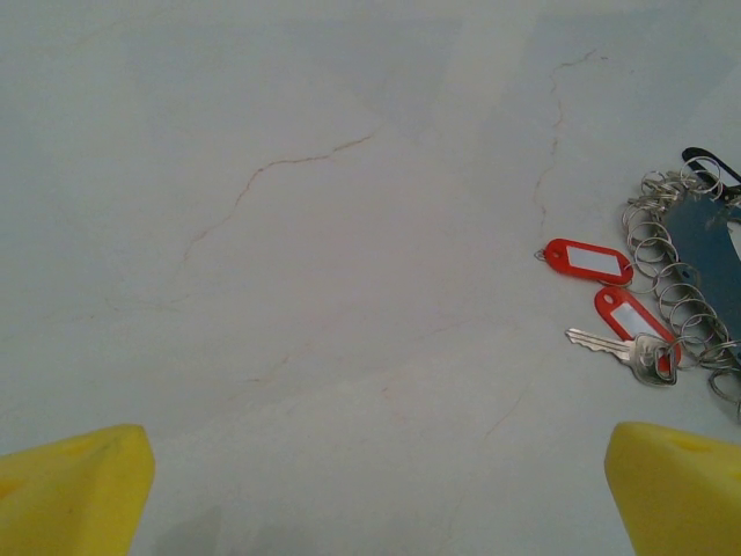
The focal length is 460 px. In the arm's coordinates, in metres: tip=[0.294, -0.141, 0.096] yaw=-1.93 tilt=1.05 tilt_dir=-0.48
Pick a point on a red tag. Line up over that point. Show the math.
Red tag: pixel (631, 319)
Where the gripper would land: (331, 502)
Error right in the picture: about 0.146 m
Error up in the picture: about 0.086 m
Picture right, in the arm's axes = (cos(yaw), sin(yaw)) = (cos(-1.93), sin(-1.93)) = (-0.352, -0.936)
Picture up, in the arm's axes = (-sin(yaw), cos(yaw)) = (0.936, -0.352)
Move = error right * picture right + error up * picture up = 0.146 * (-0.352, -0.936) + 0.086 * (0.936, -0.352) = (0.029, -0.167) m
Goal = tip + move = (0.294, -0.141) + (0.029, -0.167) = (0.323, -0.308) m
Distance to move = sqrt(0.029^2 + (-0.167)^2) = 0.169 m
Already lined up (within 0.02 m)? 0.169 >= 0.02, so no
